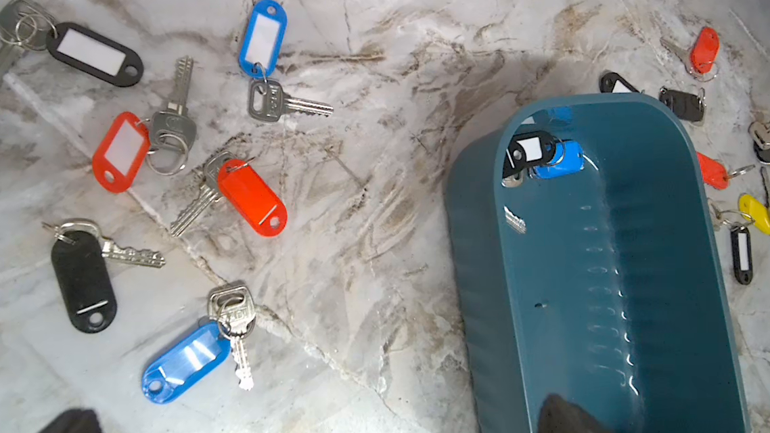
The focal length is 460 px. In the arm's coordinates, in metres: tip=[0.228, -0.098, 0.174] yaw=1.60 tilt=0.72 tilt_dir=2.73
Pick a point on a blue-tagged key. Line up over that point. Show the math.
Blue-tagged key: at (200, 352)
Where the gripper would land: (215, 321)
Gap right in the picture ≈ -0.007 m
Gap up in the picture ≈ -0.015 m
Picture right, in the arm's axes = (cos(yaw), sin(yaw)) = (cos(1.60), sin(1.60)) = (-0.029, 1.000)
Picture up, in the arm's axes = (-sin(yaw), cos(yaw)) = (-1.000, -0.029)
Move = gap right × picture right + gap up × picture up = -0.007 × (-0.029, 1.000) + (-0.015) × (-1.000, -0.029) = (0.015, -0.007) m
Goal = tip + move = (0.228, -0.098) + (0.015, -0.007) = (0.243, -0.105) m
Distance to move = √(0.015² + (-0.007)²) = 0.017 m
Lined up before the move (within 0.02 m)? 0.017 < 0.02, so yes
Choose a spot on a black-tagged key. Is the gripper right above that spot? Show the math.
Black-tagged key: at (78, 254)
Where the gripper would land: (215, 321)
Gap right in the picture ≈ -0.068 m
Gap up in the picture ≈ 0.033 m
Picture right, in the arm's axes = (cos(yaw), sin(yaw)) = (cos(1.60), sin(1.60)) = (-0.029, 1.000)
Picture up, in the arm's axes = (-sin(yaw), cos(yaw)) = (-1.000, -0.029)
Move = gap right × picture right + gap up × picture up = -0.068 × (-0.029, 1.000) + 0.033 × (-1.000, -0.029) = (-0.031, -0.069) m
Goal = tip + move = (0.228, -0.098) + (-0.031, -0.069) = (0.197, -0.167) m
Distance to move = √((-0.031)² + (-0.069)²) = 0.076 m
Lined up (within 0.02 m)? 0.076 ≥ 0.02, so no
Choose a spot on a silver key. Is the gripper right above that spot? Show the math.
Silver key: at (272, 101)
Where the gripper would land: (215, 321)
Gap right in the picture ≈ 0.027 m
Gap up in the picture ≈ 0.116 m
Picture right, in the arm's axes = (cos(yaw), sin(yaw)) = (cos(1.60), sin(1.60)) = (-0.029, 1.000)
Picture up, in the arm's axes = (-sin(yaw), cos(yaw)) = (-1.000, -0.029)
Move = gap right × picture right + gap up × picture up = 0.027 × (-0.029, 1.000) + 0.116 × (-1.000, -0.029) = (-0.117, 0.024) m
Goal = tip + move = (0.228, -0.098) + (-0.117, 0.024) = (0.111, -0.074) m
Distance to move = √((-0.117)² + 0.024²) = 0.119 m
Lined up (within 0.02 m)? 0.119 ≥ 0.02, so no
